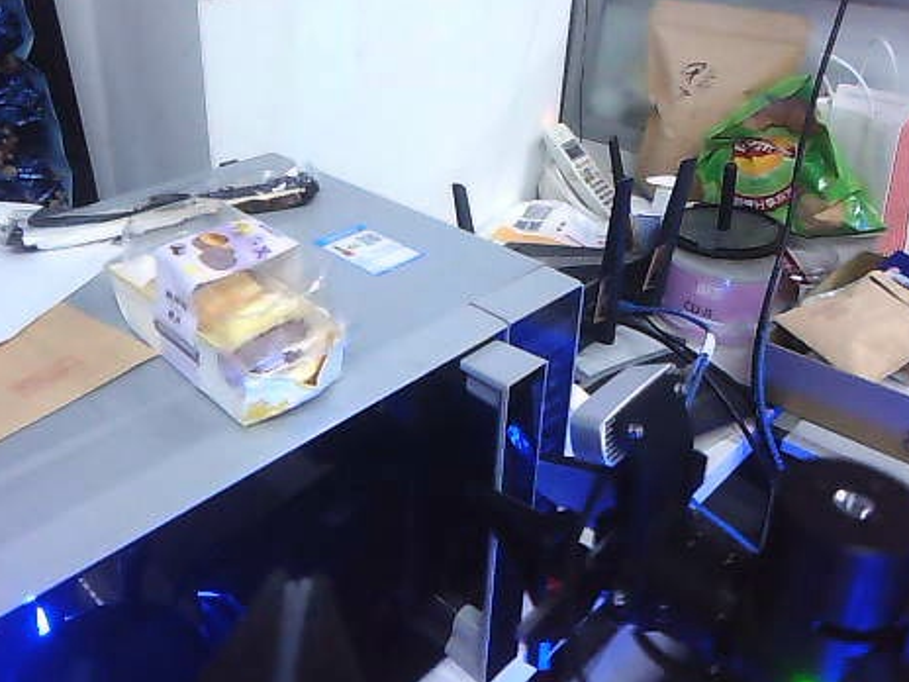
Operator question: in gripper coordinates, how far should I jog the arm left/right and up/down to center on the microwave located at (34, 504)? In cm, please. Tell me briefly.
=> It's 13.7 cm left and 19.8 cm down.
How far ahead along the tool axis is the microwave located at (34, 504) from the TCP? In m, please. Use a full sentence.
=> Depth-wise, along the approach, the microwave located at (34, 504) lies in front of the fingers by 0.202 m.
